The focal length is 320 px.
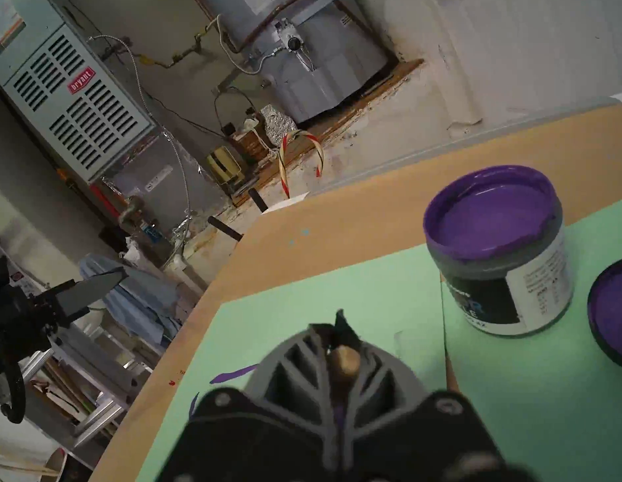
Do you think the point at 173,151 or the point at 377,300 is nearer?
the point at 377,300

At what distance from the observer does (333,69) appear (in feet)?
4.629

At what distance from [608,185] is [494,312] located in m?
0.152

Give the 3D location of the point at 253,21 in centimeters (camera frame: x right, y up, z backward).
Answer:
(-26.5, 98.1, -136.9)

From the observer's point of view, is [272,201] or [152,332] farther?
[272,201]

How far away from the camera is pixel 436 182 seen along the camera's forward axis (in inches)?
13.12

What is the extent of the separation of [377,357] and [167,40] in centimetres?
213.2

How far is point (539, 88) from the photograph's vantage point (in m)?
1.058

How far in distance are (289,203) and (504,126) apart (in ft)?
1.077

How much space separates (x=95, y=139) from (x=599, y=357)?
4.866 ft

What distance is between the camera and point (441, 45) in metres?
1.324

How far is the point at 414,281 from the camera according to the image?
0.253 meters

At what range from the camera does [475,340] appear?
0.187 m

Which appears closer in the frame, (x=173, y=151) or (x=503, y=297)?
(x=503, y=297)

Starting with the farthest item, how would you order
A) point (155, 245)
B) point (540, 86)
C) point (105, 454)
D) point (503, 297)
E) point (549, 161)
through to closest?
point (155, 245) > point (540, 86) > point (105, 454) > point (549, 161) > point (503, 297)

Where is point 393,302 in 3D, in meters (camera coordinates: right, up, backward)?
(0.065, -0.048, -0.250)

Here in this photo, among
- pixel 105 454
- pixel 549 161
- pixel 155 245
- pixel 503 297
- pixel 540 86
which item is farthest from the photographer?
pixel 155 245

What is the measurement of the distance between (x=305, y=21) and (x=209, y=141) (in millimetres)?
928

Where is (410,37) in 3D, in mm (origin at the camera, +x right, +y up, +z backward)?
(474, 990, -1455)

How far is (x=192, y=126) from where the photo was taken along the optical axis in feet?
6.147

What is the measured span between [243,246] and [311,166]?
38.88 inches

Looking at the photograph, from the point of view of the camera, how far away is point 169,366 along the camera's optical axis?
0.376m

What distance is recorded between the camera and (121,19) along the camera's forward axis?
1.590 meters
